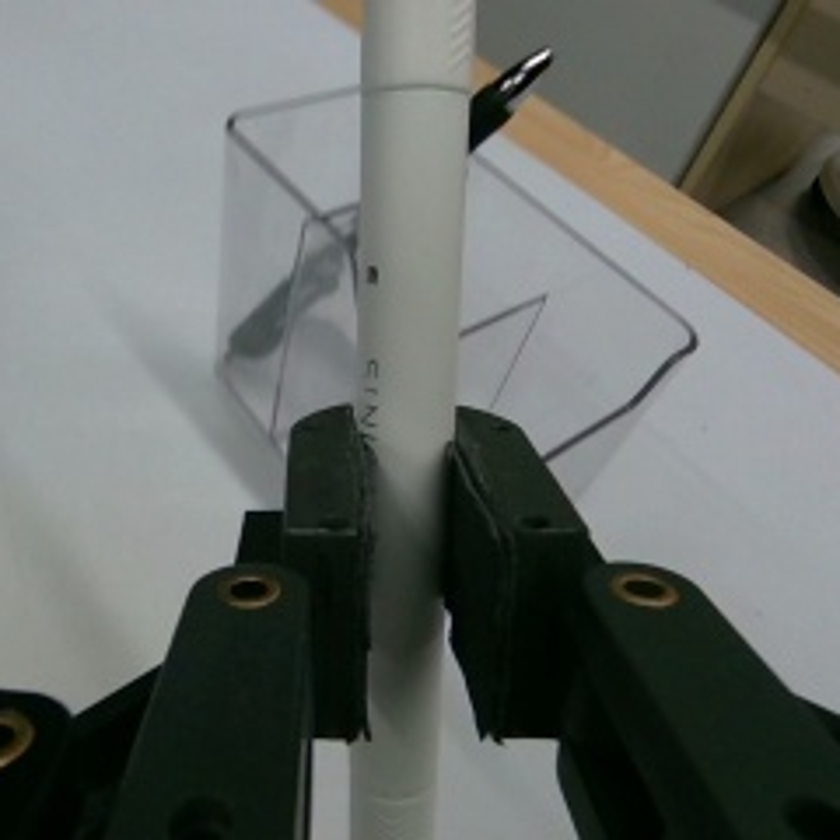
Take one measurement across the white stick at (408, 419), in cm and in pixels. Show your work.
Real span ≈ 1.1 cm
Opposite edges: (362, 417), (452, 421)
Span in the image = sqrt((452 - 362)^2 + (421 - 417)^2) = 90 px
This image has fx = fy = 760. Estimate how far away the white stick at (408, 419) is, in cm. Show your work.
Depth = focal length * real span / span in the image = 760 * 1.1 / 90 = 9.3 cm
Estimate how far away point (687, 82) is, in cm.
134.2
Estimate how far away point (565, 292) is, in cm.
21.0
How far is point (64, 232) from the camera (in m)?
0.32
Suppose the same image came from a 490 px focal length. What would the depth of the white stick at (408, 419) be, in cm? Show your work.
Depth = focal length * real span / span in the image = 490 * 1.1 / 90 = 6.0 cm
